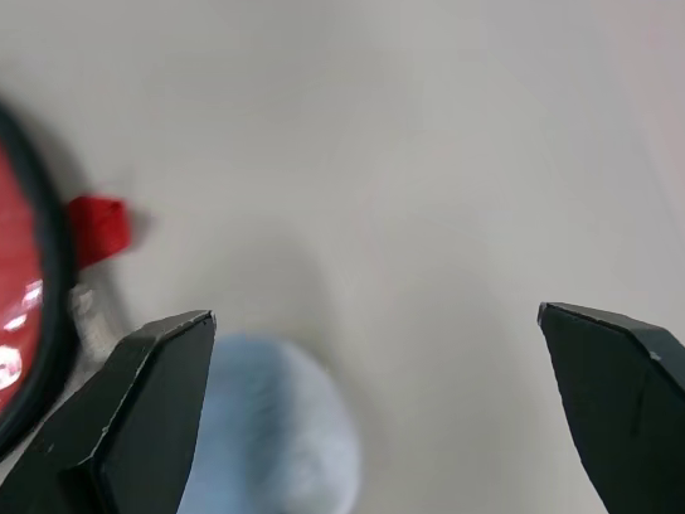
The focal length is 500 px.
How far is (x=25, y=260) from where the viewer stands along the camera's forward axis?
0.554 feet

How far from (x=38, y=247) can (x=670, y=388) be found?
0.606 ft

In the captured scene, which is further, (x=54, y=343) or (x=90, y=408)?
(x=54, y=343)

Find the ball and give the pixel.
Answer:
(275, 436)

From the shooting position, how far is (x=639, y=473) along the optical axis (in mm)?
75

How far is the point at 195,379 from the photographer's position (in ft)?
0.30

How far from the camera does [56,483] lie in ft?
0.18

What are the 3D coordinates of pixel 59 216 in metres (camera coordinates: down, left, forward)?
(-0.015, 0.103, 0.177)

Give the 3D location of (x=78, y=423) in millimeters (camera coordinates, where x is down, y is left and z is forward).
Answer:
(21, 34, 61)

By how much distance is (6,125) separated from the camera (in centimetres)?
17.4

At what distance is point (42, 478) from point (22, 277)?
13.8 centimetres

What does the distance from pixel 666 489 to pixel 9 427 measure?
18.1cm

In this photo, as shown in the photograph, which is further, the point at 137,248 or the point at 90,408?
the point at 137,248

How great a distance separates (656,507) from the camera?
0.07 m

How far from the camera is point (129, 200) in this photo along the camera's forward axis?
187 mm

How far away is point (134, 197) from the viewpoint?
18.8cm
